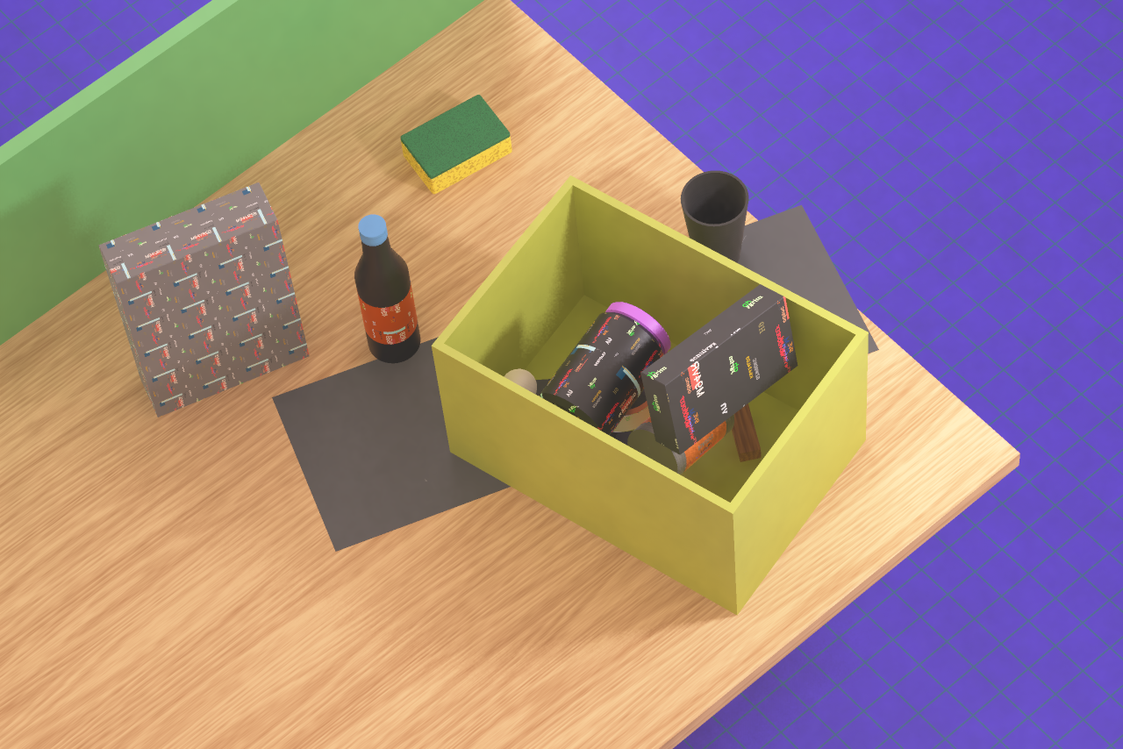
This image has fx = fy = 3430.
- the cup @ (716, 211) → the sponge @ (456, 144) length: 1 foot.
- Distance (the spot at (398, 560), the box @ (206, 299)): 1 foot.
- distance from the spot at (1019, 138) to the spot at (416, 628): 5 feet.
- the spot at (715, 90) distance from the spot at (310, 421): 4 feet.
- the sponge @ (456, 144) depth estimate: 13 feet.
